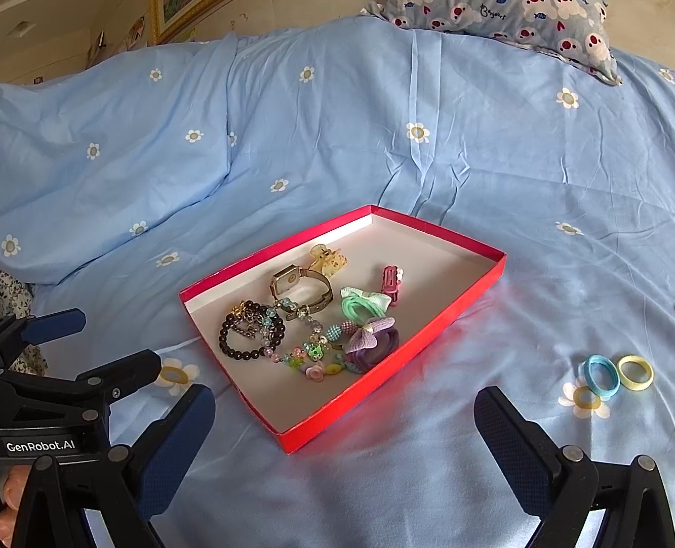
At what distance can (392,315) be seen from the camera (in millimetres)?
274

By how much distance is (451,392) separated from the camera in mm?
189

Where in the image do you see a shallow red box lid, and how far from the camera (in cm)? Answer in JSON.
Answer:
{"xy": [344, 403], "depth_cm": 18.3}

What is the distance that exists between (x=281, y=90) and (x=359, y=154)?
31.0 centimetres

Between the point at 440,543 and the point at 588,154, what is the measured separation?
60.2 cm

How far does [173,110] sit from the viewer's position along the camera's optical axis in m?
0.728

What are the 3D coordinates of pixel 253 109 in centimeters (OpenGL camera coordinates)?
(-22.9, 45.7, -75.0)

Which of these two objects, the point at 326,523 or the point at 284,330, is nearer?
the point at 326,523

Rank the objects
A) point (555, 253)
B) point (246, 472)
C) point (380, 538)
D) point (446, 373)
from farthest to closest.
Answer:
point (555, 253), point (446, 373), point (246, 472), point (380, 538)

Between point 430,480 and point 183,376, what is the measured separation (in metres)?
0.203

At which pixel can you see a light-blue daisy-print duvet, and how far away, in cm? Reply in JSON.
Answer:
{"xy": [487, 163], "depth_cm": 49.2}

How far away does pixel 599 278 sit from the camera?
25.6 centimetres

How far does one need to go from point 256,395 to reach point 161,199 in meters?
0.642

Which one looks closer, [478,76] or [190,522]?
[190,522]

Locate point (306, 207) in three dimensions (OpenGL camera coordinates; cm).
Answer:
(-5.9, 12.7, -58.1)

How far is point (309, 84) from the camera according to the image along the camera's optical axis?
64.4cm

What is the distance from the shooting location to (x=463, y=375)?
0.661 feet

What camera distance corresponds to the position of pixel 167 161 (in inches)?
27.61

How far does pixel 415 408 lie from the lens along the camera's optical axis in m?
0.182
